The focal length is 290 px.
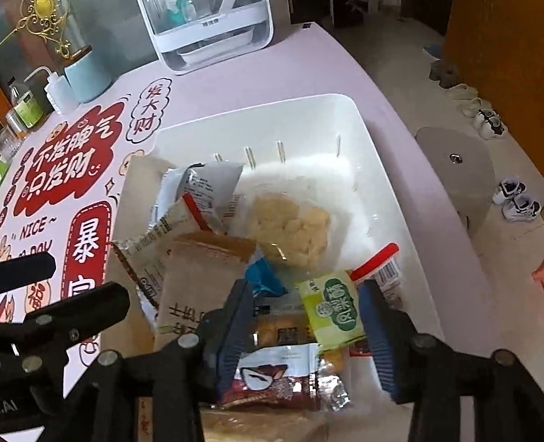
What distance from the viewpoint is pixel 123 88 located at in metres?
0.578

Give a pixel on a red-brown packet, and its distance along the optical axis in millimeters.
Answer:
(277,385), 178 millimeters

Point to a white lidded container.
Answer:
(207, 10)

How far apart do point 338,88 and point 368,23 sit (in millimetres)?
2529

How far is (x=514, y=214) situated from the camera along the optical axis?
91.7 cm

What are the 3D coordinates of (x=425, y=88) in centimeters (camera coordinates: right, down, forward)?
(97.8, -86.4, 149.8)

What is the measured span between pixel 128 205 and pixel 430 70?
7.036ft

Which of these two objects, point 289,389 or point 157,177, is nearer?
point 289,389

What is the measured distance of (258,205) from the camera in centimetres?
25.3

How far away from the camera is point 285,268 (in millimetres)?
235

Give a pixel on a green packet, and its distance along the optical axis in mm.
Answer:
[334,306], 197 mm

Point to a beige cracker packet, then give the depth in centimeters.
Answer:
[198,278], 20.2 centimeters

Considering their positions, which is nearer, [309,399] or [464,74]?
[309,399]

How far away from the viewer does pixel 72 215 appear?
38.0 centimetres

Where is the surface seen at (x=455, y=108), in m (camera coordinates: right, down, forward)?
(1.105, -0.691, 1.369)

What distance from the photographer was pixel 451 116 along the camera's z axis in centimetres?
133.5

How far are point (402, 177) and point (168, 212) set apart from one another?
256mm

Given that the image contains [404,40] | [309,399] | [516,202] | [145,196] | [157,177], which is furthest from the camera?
[404,40]

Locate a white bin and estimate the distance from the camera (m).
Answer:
[262,127], 0.299 m

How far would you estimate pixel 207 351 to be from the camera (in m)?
0.077

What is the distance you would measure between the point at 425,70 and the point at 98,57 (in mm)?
1998

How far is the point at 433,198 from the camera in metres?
0.282
